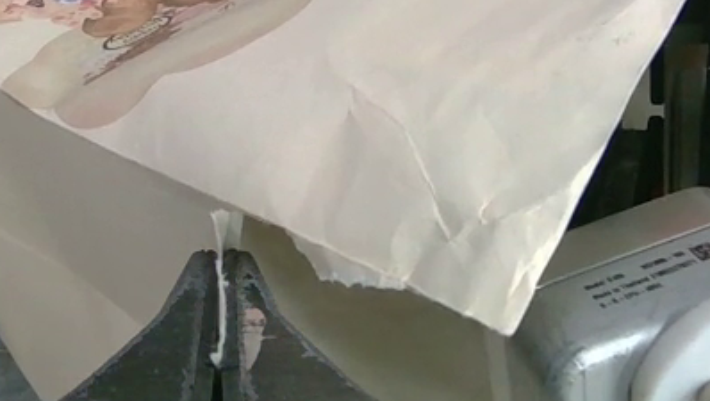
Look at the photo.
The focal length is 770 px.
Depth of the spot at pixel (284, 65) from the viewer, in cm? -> 14.6
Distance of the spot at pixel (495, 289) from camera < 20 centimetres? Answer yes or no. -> Yes.
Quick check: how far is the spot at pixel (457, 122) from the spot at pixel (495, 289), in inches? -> 1.1
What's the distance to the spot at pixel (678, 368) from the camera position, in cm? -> 10.9
